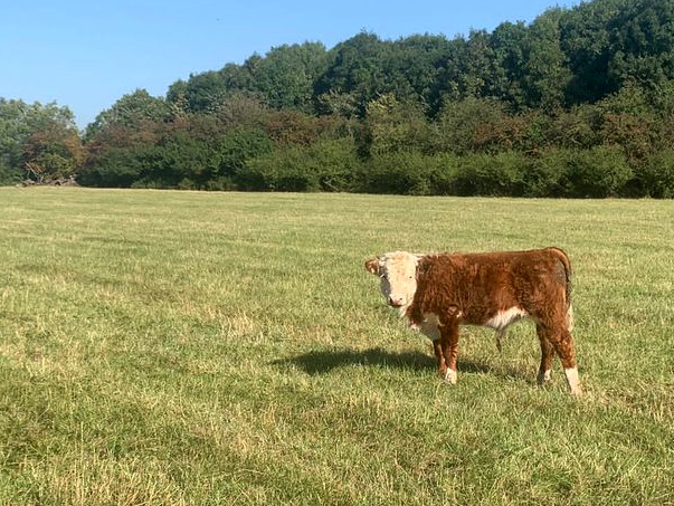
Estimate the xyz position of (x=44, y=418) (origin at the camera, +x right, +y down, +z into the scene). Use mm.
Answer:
(-2524, 1454, 7025)

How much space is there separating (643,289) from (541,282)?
5794mm

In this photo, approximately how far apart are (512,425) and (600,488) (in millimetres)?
1328

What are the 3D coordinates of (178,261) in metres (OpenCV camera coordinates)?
(-3.52, 0.18, 17.58)

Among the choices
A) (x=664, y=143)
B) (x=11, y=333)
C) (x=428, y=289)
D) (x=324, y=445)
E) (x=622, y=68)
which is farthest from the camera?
(x=622, y=68)

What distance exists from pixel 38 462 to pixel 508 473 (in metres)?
3.49

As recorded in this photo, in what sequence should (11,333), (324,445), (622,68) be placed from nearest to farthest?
(324,445), (11,333), (622,68)

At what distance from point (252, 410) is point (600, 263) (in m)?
10.4

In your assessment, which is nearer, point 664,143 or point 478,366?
point 478,366

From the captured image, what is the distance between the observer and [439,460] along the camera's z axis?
213 inches

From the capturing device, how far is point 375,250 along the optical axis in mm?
18239

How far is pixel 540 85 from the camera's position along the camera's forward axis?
249 feet

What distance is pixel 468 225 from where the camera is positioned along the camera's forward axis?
2577 centimetres

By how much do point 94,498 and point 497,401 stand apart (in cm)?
341

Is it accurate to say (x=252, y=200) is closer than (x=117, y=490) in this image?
No

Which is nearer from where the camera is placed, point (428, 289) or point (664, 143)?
point (428, 289)

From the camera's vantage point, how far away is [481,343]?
364 inches

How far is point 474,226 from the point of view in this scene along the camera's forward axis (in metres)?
25.2

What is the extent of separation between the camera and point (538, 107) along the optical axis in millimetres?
72550

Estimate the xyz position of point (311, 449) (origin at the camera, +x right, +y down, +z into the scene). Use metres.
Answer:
(-0.17, 1.52, 5.80)

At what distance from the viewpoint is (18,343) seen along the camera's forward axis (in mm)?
10012

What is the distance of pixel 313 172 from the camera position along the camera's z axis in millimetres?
68017

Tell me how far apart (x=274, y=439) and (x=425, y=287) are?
89.7 inches
